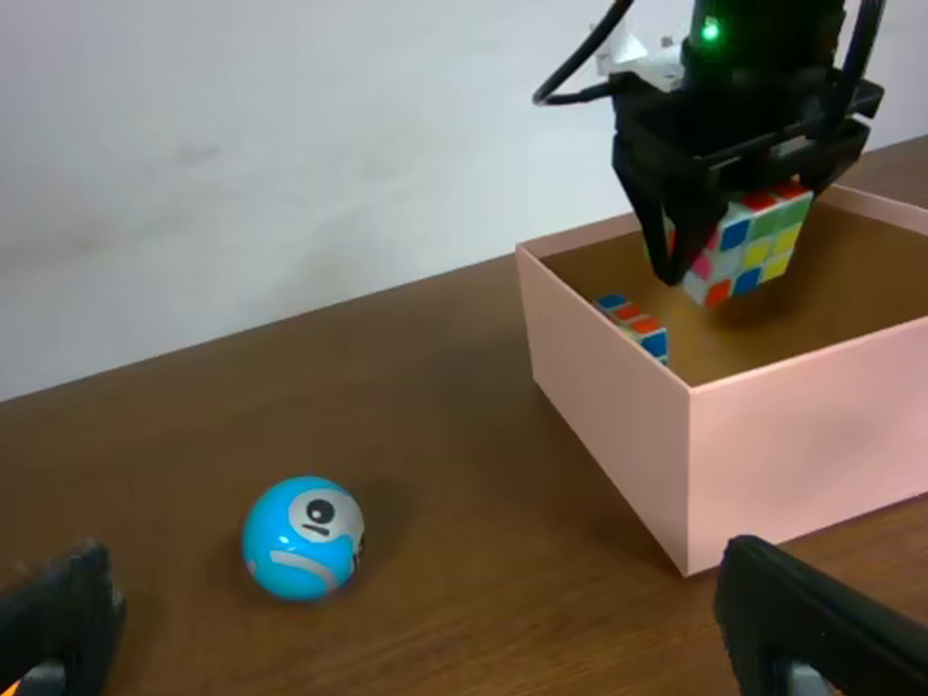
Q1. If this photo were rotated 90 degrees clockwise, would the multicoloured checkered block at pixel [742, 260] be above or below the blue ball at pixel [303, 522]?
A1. below

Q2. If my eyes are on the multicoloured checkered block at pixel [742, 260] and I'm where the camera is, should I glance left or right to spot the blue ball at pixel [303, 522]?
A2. left

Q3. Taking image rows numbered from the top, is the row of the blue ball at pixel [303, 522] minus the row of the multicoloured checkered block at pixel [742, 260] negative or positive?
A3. positive

